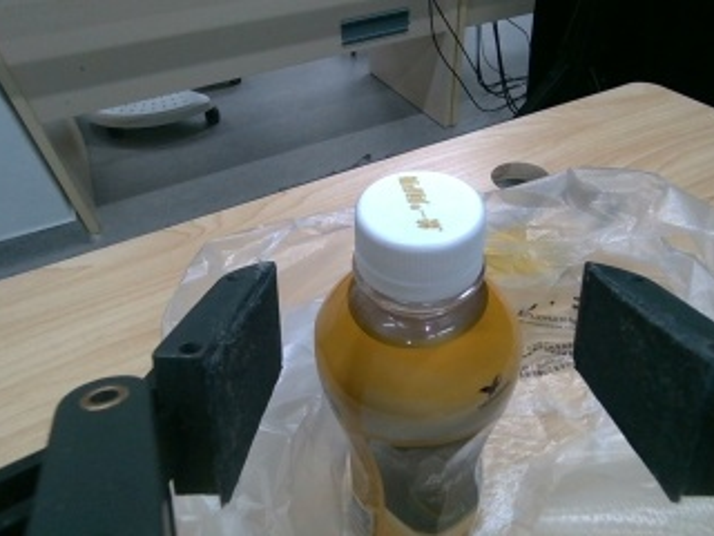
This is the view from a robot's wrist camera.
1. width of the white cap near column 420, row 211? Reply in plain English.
Something like 2.8 cm.
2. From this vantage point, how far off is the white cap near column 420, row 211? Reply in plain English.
Maybe 10.7 cm.
